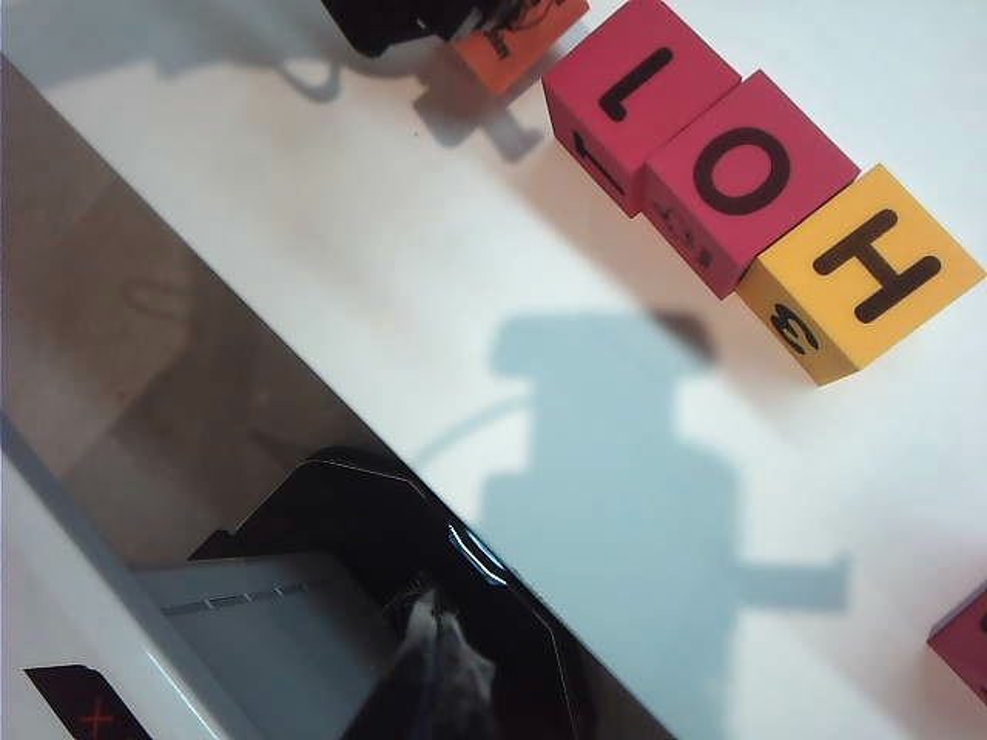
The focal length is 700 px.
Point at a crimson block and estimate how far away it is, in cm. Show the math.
Pixel: (751, 165)
Opposite edges: (670, 242), (807, 117)
Apparent size = √((807 − 670)² + (242 − 117)²) = 185 px
Physical size ≈ 6.4 cm
Depth = focal length × physical size / apparent size = 700 × 6.4 / 185 = 24.2 cm
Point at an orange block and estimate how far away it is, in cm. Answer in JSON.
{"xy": [498, 54], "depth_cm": 26.3}
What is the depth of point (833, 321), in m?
0.227
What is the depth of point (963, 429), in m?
0.263
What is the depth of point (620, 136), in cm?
24.7
